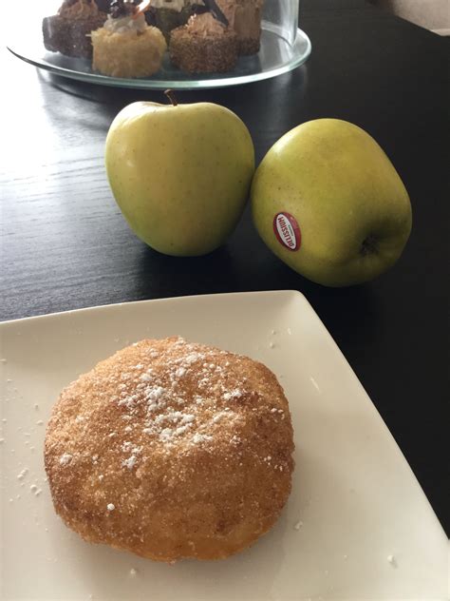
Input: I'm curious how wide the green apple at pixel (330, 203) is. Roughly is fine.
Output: I'd put it at 7 cm.
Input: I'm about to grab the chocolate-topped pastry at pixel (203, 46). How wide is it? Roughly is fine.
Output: About 5 cm, judging by the image.
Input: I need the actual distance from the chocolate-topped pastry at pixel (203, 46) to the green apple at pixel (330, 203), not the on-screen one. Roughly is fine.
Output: 26 cm or so.
